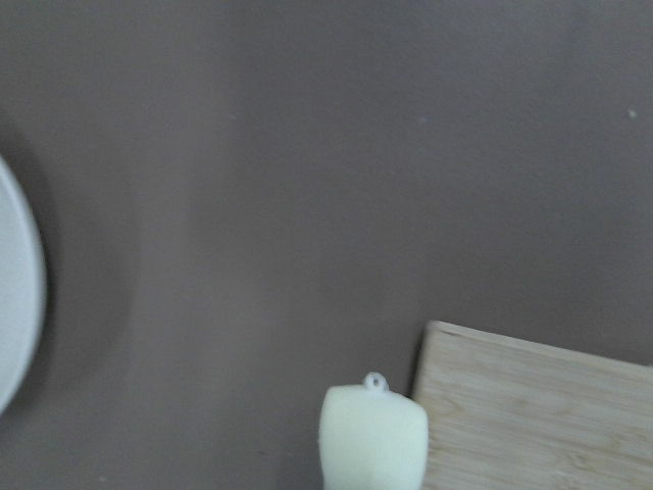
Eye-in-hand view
(1) How far is the point at column 539, row 324 from me, looking through this camera in inches? Digits only.
Solution: 8.9
(2) Is the point at column 510, row 54 less than 4.6 inches from the camera? True or false?
Solution: False.
(3) Tell me the distance between the point at column 270, row 358 and the point at column 539, row 324. I need it in inches. Digits only.
Solution: 5.3
(4) what is distance of the point at column 270, row 358 to the camera
I need it in inches. Digits only.
Solution: 9.6
(5) Camera-to-point at column 301, row 79 range in inches? Digits only.
Solution: 9.2
